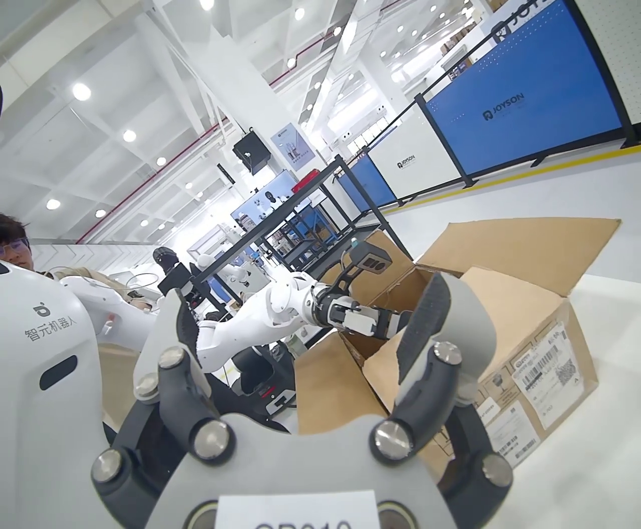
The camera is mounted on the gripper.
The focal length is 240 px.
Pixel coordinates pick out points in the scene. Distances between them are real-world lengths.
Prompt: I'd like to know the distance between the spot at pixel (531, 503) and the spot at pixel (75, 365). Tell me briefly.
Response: Around 0.596 m, point to point.

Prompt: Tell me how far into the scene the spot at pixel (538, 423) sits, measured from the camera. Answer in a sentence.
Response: Its depth is about 0.267 m.

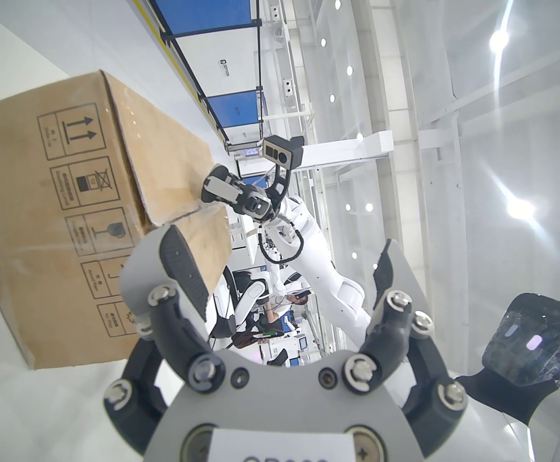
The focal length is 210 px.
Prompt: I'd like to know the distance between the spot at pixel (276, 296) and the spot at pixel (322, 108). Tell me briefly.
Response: Around 8.168 m, point to point.

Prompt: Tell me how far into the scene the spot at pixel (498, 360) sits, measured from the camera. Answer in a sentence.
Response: Its depth is about 0.416 m.

